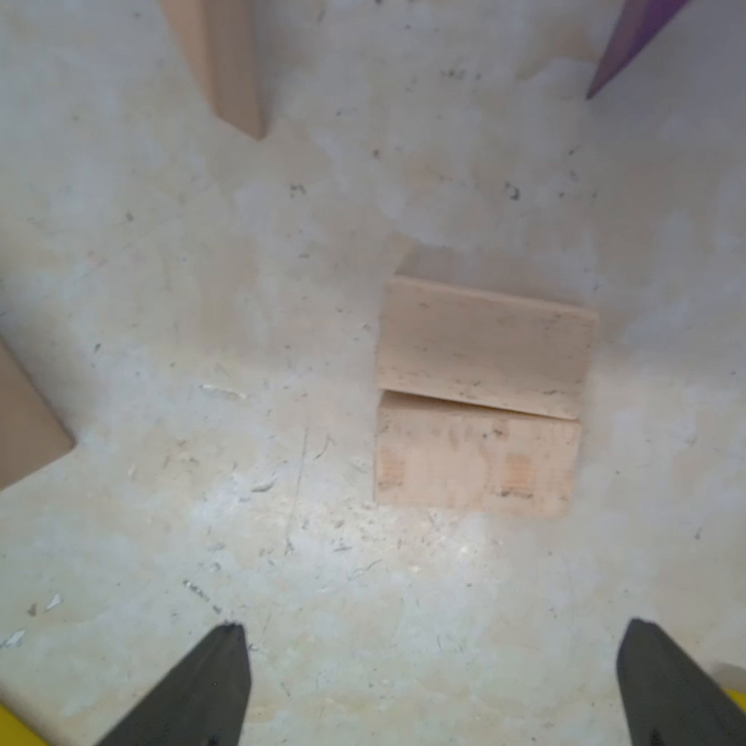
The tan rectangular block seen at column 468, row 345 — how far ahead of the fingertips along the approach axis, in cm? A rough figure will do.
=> Approximately 5 centimeters.
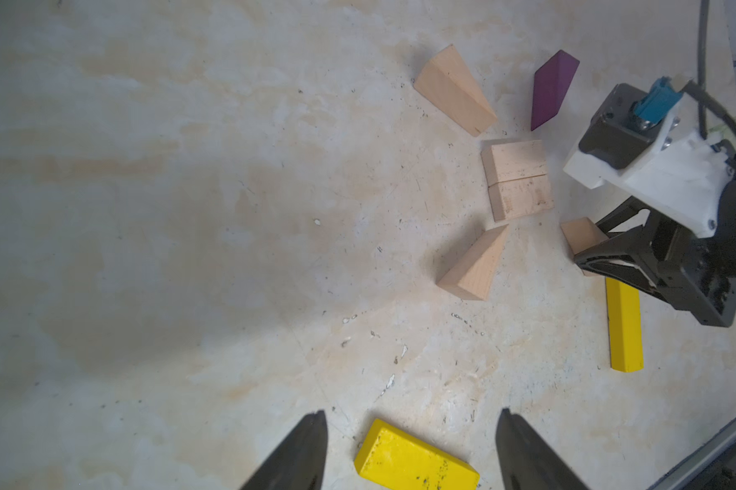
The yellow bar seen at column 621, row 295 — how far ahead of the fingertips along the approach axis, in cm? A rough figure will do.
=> Approximately 17 centimeters.
